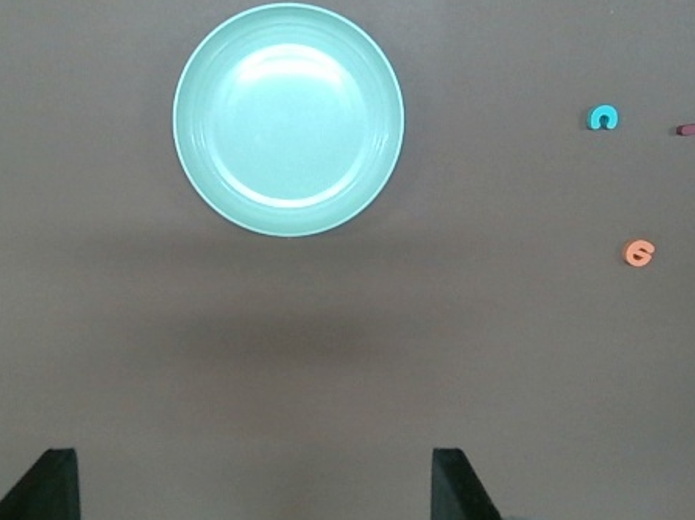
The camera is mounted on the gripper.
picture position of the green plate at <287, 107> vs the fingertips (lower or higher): Higher
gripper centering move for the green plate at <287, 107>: Right 0.1 inches, up 5.6 inches
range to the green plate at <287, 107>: 20.9 inches
